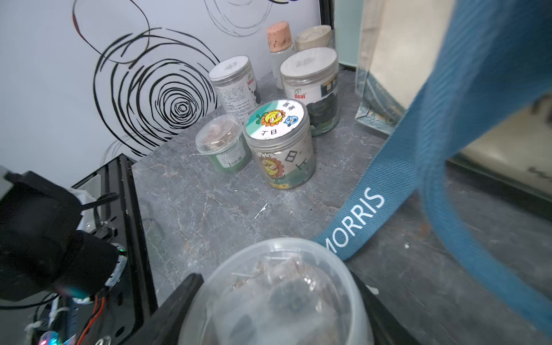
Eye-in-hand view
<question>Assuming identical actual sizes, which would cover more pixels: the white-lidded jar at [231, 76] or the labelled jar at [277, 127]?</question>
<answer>the labelled jar</answer>
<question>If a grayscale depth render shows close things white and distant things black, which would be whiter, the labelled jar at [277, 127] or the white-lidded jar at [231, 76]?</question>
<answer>the labelled jar</answer>
